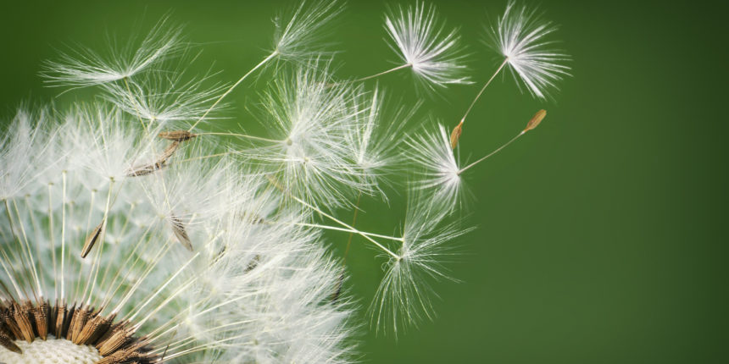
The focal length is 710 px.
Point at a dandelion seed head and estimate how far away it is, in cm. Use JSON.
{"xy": [415, 267], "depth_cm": 5.4}
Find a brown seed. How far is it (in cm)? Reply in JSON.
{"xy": [155, 163], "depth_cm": 4.5}
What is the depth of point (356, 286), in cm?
5.5
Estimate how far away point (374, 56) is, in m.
0.056
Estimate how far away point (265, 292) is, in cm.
4.5
